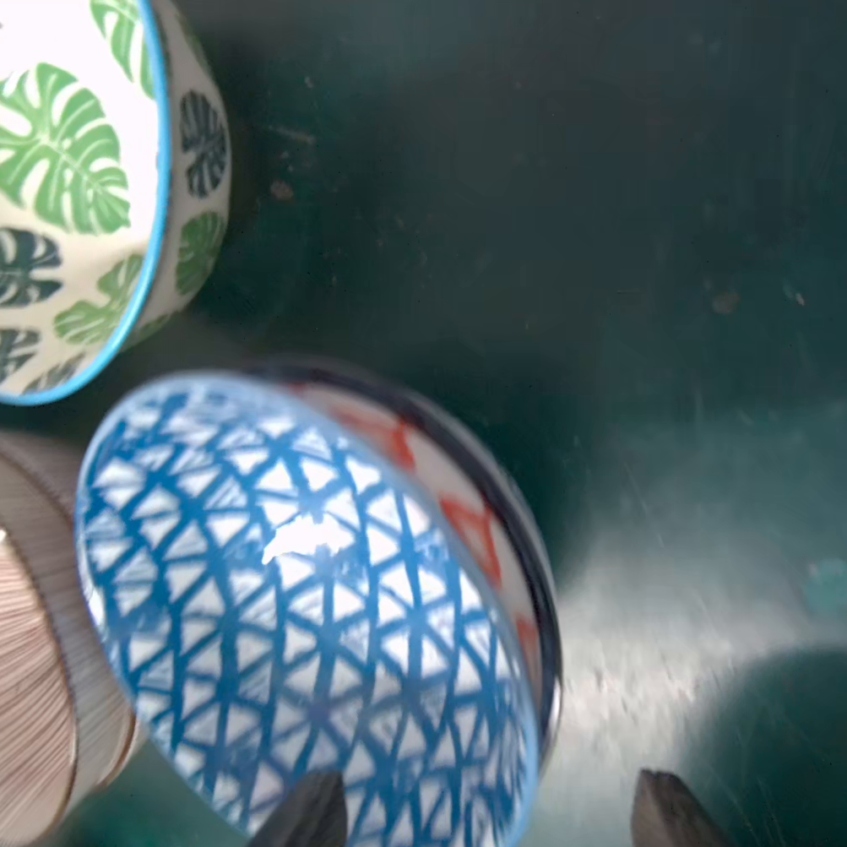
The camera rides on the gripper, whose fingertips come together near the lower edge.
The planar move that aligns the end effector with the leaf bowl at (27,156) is 0.139 m to the left and 0.095 m up.
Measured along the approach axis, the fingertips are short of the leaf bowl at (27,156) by 0.137 m.
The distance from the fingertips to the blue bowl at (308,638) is 0.079 m.
